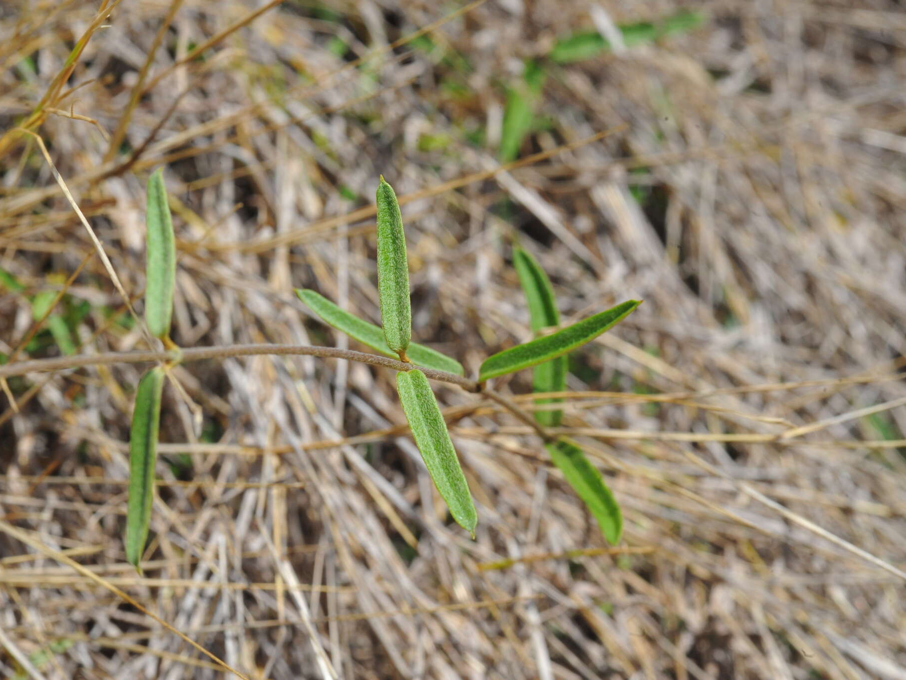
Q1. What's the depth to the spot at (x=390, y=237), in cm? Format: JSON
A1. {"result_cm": 20.4}

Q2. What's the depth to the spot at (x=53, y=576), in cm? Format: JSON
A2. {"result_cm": 29.1}

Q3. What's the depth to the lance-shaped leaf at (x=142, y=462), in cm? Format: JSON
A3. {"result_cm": 21.4}

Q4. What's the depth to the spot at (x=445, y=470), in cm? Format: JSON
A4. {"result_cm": 20.1}

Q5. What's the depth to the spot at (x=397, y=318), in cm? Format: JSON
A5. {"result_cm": 20.5}

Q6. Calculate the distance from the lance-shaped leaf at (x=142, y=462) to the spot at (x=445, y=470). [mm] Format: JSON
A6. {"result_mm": 71}

